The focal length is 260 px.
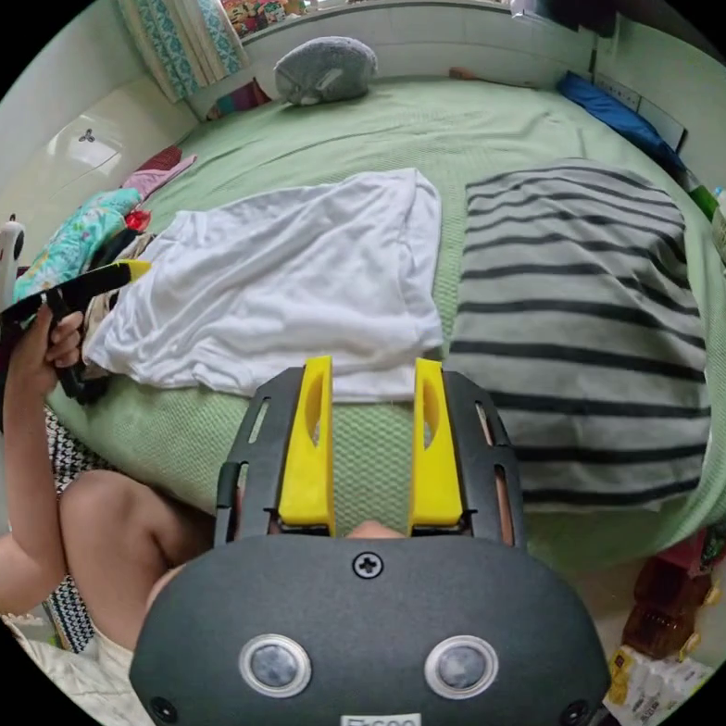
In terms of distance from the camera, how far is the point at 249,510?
59mm

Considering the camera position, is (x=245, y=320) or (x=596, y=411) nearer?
(x=596, y=411)

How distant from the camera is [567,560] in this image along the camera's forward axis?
0.531 ft

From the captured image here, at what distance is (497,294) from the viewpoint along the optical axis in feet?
0.600

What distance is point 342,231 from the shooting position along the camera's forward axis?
0.330 metres

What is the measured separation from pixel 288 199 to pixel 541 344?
0.449 meters

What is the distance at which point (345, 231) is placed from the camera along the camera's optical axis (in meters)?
0.328

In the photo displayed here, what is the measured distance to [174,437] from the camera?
0.285m

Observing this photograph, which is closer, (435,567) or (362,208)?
(435,567)

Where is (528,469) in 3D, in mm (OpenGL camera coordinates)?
(114, -74, -147)

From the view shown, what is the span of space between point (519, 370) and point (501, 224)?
15.3 centimetres

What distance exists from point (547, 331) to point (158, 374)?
47.6 cm

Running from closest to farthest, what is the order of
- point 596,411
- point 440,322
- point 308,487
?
point 308,487 → point 596,411 → point 440,322

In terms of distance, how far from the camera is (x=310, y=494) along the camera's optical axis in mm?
64

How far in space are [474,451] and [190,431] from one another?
33.1 cm

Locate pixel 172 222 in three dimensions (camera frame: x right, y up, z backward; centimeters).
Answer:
(-44.5, 32.4, -45.6)

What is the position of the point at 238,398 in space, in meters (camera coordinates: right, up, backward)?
(-0.142, -0.040, -0.274)

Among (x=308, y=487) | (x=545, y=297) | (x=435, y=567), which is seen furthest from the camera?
(x=545, y=297)

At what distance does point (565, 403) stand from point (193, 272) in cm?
51.5

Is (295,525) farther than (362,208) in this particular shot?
No

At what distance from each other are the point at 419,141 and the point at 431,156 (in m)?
0.076

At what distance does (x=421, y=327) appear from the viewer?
24.4 centimetres

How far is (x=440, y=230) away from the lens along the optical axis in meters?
0.291
